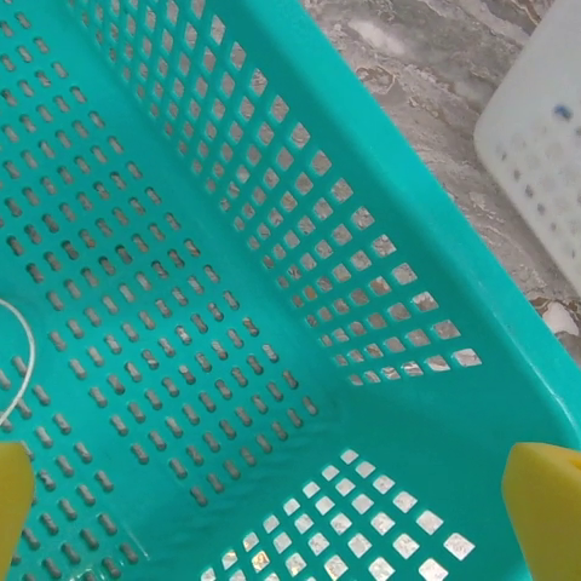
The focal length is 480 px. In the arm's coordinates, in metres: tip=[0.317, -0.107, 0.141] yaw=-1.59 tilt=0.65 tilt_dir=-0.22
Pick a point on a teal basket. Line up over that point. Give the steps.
Teal basket: at (400, 206)
Spot straight below the gripper: (225, 421)
Error right in the image ~ 0.042 m
Error up in the image ~ 0.066 m
Image right, in the arm's axes = (cos(yaw), sin(yaw)) = (cos(-1.59), sin(-1.59)) = (-0.019, -1.000)
Image up, in the arm's axes = (-sin(yaw), cos(yaw)) = (1.000, -0.019)
Move = error right * image right + error up * image up = 0.042 * (-0.019, -1.000) + 0.066 * (1.000, -0.019) = (0.065, -0.043) m
Target = tip + move = (0.317, -0.107) + (0.065, -0.043) = (0.382, -0.150) m
Distance to move = sqrt(0.065**2 + (-0.043)**2) = 0.078 m
Lined up before the move (within 0.02 m)? 0.078 >= 0.02, so no
